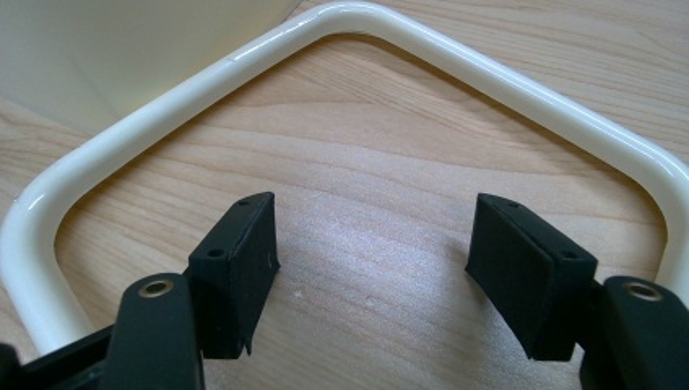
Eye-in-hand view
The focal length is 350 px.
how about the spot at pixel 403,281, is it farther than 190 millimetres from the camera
nope
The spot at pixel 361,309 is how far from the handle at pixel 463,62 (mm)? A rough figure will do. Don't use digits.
one hundred two millimetres
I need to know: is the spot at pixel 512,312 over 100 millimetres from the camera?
nope
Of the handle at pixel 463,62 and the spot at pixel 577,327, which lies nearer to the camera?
the spot at pixel 577,327
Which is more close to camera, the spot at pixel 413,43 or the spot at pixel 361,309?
the spot at pixel 361,309
